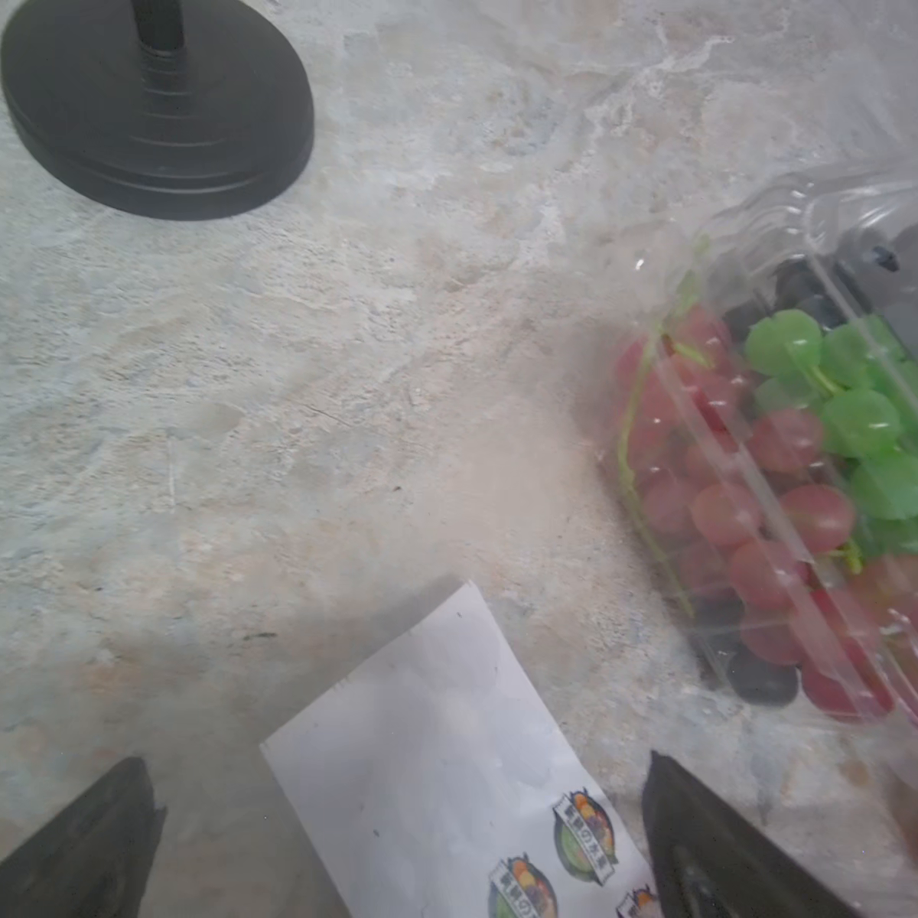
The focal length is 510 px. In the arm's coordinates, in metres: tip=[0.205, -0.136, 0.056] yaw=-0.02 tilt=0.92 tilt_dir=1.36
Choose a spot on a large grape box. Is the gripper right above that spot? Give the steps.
Large grape box: at (878, 454)
Where the gripper would land: (359, 760)
Gap right in the picture ≈ 0.134 m
Gap up in the picture ≈ 0.071 m
Picture right, in the arm's axes = (cos(yaw), sin(yaw)) = (cos(-0.02), sin(-0.02)) = (1.000, -0.020)
Picture up, in the arm's axes = (-sin(yaw), cos(yaw)) = (0.020, 1.000)
Move = gap right * picture right + gap up * picture up = 0.134 * (1.000, -0.020) + 0.071 * (0.020, 1.000) = (0.135, 0.068) m
Goal = tip + move = (0.205, -0.136) + (0.135, 0.068) = (0.340, -0.068) m
Distance to move = sqrt(0.135^2 + 0.068^2) = 0.151 m
Lined up (within 0.02 m)? 0.151 >= 0.02, so no
